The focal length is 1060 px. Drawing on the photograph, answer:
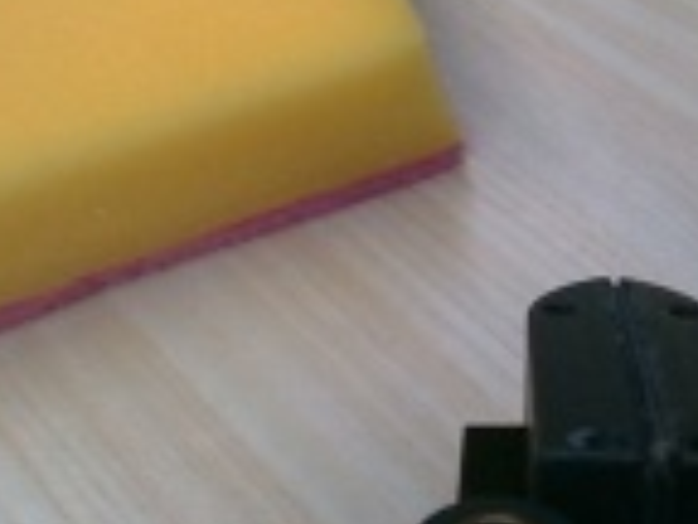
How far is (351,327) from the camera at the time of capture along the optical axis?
153mm

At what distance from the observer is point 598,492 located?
7.5cm

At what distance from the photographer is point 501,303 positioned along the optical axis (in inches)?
5.87

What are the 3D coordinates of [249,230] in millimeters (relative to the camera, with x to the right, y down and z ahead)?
(-14, -5, 161)

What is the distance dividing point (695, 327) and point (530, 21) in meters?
0.09

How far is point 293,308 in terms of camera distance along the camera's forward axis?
6.15 inches

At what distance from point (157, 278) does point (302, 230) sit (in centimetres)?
2.3

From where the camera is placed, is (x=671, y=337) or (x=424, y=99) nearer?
(x=671, y=337)

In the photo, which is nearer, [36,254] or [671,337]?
[671,337]

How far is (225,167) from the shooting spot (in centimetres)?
14.7

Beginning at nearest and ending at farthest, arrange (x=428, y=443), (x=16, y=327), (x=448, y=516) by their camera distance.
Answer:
1. (x=448, y=516)
2. (x=428, y=443)
3. (x=16, y=327)

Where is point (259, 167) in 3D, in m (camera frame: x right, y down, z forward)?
(-0.012, -0.013, 0.149)

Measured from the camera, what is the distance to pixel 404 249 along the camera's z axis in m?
0.16

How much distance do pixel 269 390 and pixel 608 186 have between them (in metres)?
0.06

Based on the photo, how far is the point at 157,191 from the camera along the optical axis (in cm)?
14.8

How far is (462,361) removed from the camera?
14.6cm

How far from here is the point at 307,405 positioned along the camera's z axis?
0.488ft

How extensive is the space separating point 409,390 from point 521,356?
16 millimetres

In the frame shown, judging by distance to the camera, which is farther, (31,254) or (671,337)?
(31,254)

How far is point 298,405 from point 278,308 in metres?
0.02

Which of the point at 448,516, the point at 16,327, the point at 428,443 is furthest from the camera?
the point at 16,327

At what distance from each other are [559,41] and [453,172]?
29mm

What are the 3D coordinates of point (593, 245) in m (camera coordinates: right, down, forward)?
(0.036, -0.002, 0.150)
